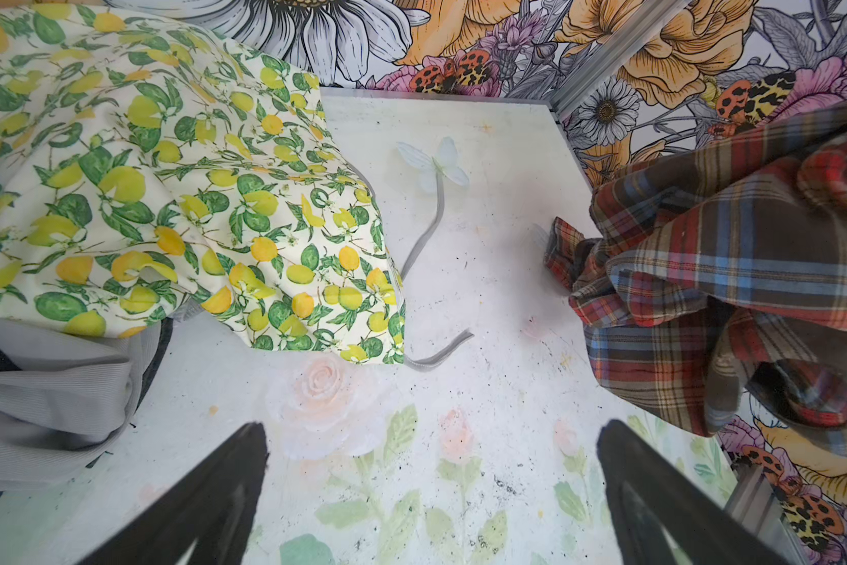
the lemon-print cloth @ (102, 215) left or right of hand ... left
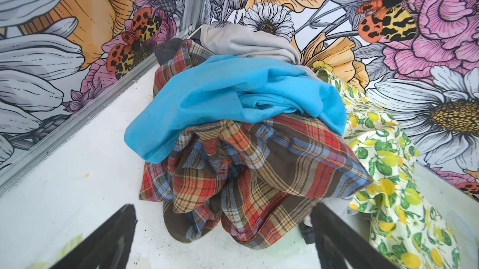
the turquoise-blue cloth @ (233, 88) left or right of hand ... right
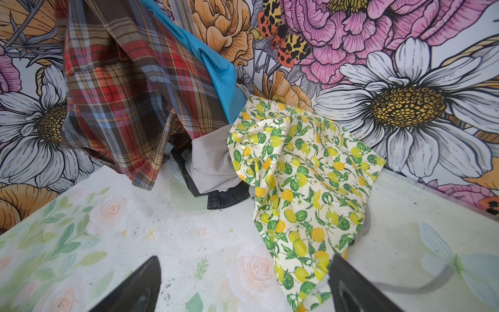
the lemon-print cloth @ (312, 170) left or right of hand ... right
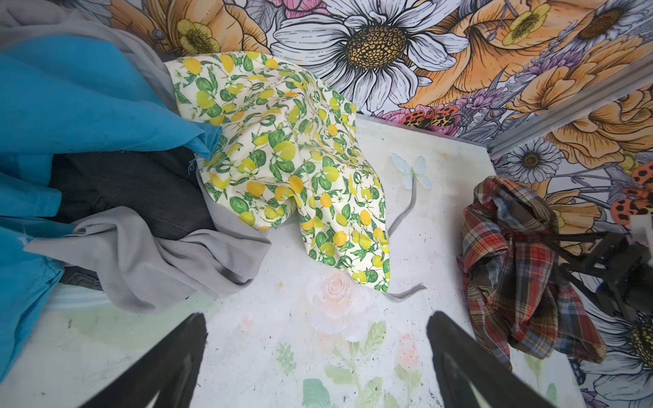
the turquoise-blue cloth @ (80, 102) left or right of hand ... left
